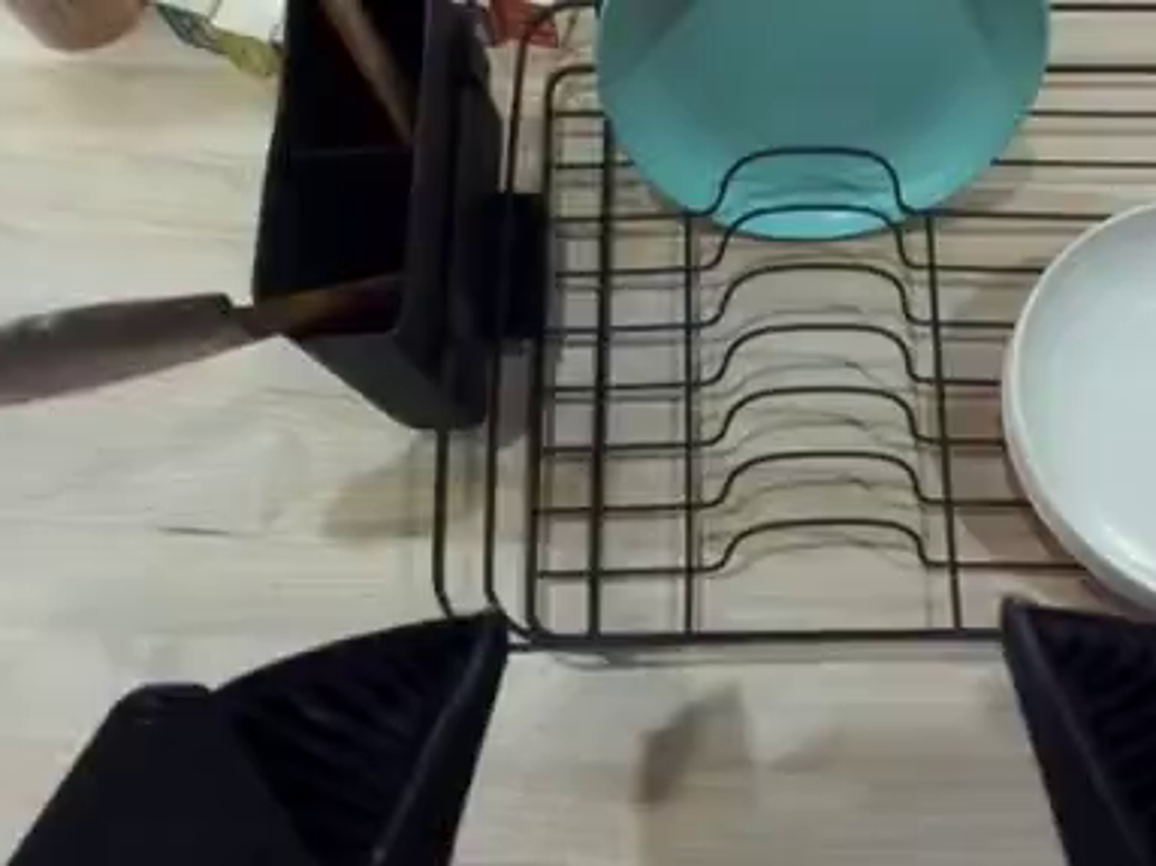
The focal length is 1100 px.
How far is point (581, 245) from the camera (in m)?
0.508
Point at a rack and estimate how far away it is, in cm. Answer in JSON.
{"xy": [728, 481], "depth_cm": 47.9}
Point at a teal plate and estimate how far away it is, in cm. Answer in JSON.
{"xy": [774, 95], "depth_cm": 46.7}
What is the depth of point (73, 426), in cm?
48.4
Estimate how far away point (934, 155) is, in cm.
48.2
